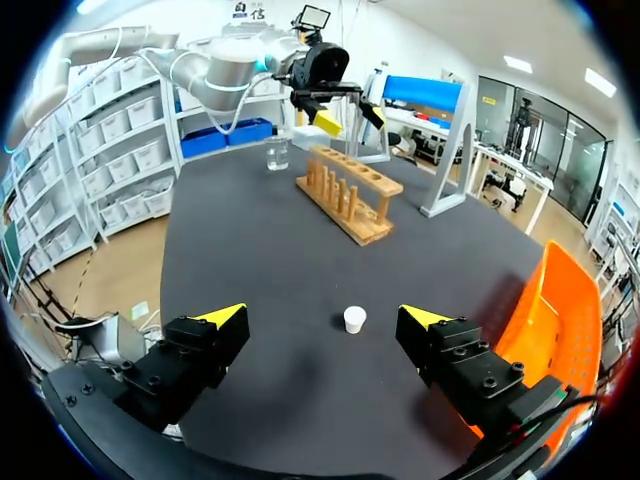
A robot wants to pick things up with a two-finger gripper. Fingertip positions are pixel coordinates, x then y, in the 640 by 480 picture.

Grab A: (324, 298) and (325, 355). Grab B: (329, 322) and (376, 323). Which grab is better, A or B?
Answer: B

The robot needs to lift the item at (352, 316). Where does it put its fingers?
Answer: [[333, 319], [372, 328]]

